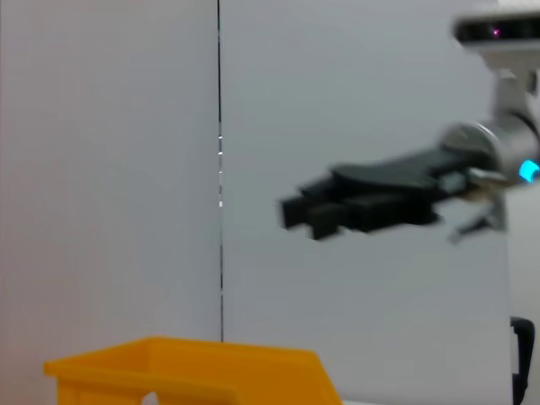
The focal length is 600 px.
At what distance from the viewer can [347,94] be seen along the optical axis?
86.3 centimetres

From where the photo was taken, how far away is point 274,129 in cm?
90.4

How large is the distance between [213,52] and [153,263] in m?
0.35

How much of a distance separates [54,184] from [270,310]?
1.294ft

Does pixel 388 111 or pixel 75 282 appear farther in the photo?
pixel 388 111

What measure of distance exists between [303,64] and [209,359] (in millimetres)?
488

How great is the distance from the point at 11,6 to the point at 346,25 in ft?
1.51

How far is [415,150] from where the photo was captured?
0.82 m

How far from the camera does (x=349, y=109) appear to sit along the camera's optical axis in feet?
2.82

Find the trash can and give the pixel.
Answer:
(208, 374)

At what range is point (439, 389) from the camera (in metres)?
0.80

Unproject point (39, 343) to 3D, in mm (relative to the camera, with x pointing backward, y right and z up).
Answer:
(-611, -235, -144)

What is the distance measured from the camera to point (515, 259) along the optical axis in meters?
2.35

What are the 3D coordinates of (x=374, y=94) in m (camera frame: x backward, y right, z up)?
(-0.848, 0.146, 0.151)

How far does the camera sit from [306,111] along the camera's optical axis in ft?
2.90

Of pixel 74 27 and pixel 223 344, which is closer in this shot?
pixel 223 344

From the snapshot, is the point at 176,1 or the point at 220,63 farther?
the point at 220,63

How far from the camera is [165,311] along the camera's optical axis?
2.633ft
